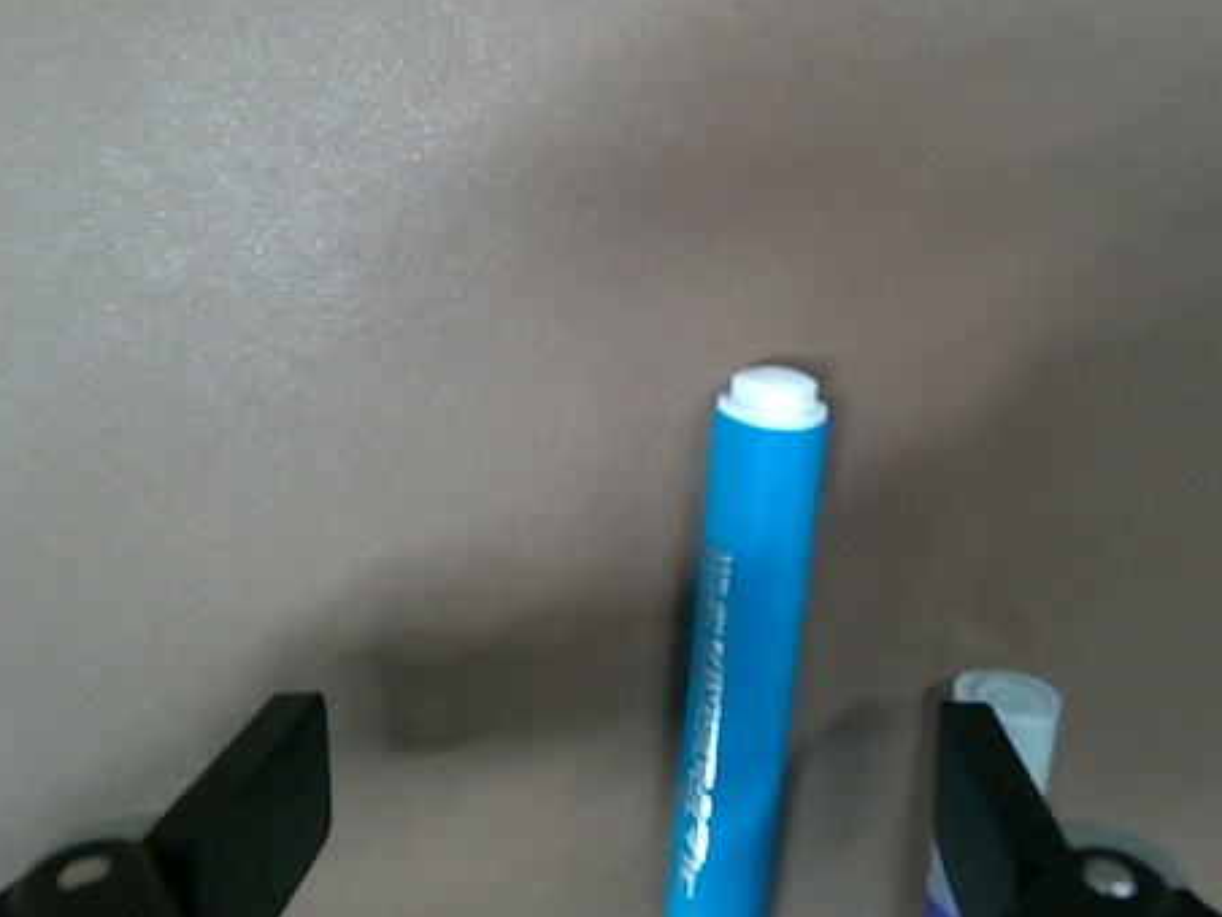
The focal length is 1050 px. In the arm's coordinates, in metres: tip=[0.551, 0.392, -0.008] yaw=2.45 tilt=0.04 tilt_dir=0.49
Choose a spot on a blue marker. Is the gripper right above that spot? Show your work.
Blue marker: at (747, 680)
Where the gripper would land: (643, 726)
Error right in the image: about 0.015 m
Error up in the image: about 0.013 m
Image right, in the arm's axes = (cos(yaw), sin(yaw)) = (cos(2.45), sin(2.45)) = (-0.770, 0.638)
Image up, in the arm's axes = (-sin(yaw), cos(yaw)) = (-0.638, -0.770)
Move = error right * image right + error up * image up = 0.015 * (-0.770, 0.638) + 0.013 * (-0.638, -0.770) = (-0.020, 0.000) m
Target = tip + move = (0.551, 0.392) + (-0.020, 0.000) = (0.531, 0.392) m
Length of the move = sqrt((-0.020)^2 + 0.000^2) = 0.02000 m
Lined up (within 0.02 m)? 0.02000 >= 0.02, so no
